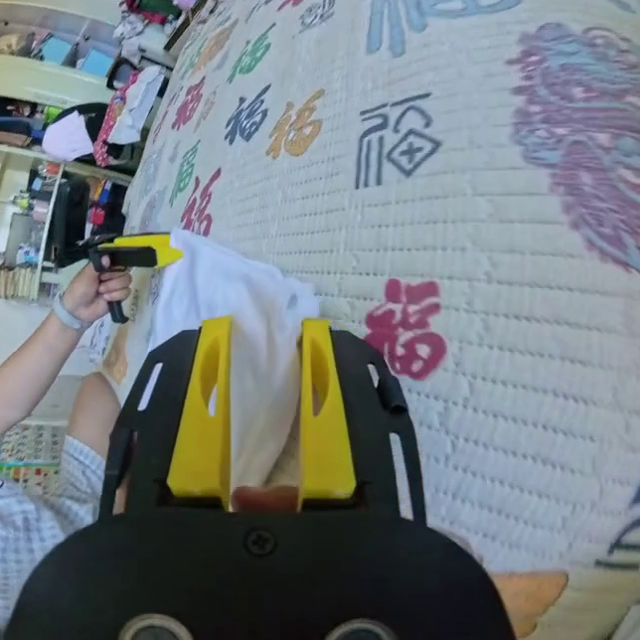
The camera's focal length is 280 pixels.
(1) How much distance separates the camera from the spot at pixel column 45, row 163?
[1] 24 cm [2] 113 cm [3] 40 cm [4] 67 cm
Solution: 2
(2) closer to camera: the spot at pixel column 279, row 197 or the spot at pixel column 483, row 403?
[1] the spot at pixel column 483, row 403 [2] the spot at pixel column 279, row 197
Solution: 1
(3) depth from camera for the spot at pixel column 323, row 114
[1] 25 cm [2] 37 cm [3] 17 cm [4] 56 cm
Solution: 3
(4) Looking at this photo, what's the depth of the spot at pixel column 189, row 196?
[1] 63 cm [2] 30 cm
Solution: 2
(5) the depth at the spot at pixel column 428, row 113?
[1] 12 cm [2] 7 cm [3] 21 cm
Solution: 1
